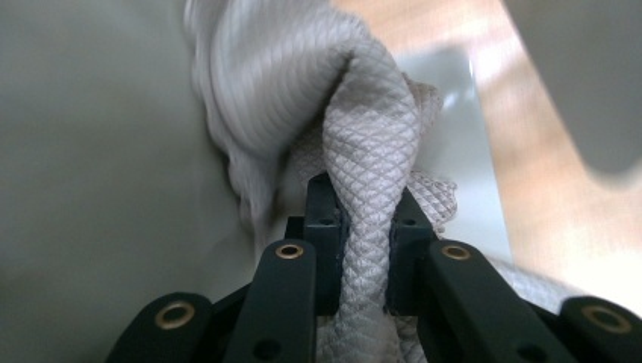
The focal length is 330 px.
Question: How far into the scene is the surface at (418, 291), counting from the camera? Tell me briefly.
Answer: Looks like 7.9 cm.

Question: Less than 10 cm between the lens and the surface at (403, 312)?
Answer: Yes.

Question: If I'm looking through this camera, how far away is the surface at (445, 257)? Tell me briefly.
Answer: Roughly 7.1 cm from the viewpoint.

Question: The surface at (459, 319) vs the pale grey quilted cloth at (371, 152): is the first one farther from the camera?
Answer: No.

